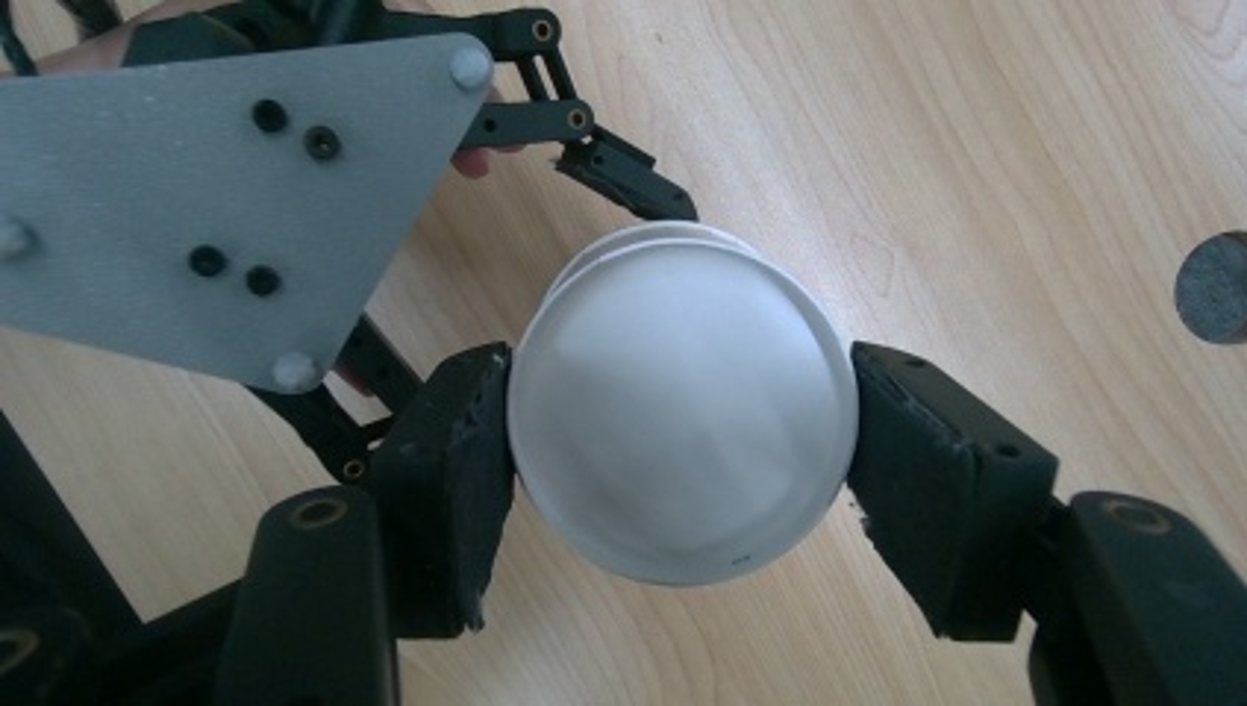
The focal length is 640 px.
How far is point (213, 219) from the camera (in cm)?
9.4
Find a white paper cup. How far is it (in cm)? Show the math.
Location: (680, 398)
Endpoints: (543, 308), (820, 516)
Apparent size = √((820 − 543)² + (516 − 308)²) = 346 px
Physical size ≈ 5.0 cm
Depth = focal length × physical size ÷ apparent size = 640 × 5.0 ÷ 346 = 9.2 cm
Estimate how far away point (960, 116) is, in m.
0.271
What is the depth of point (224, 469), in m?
0.300
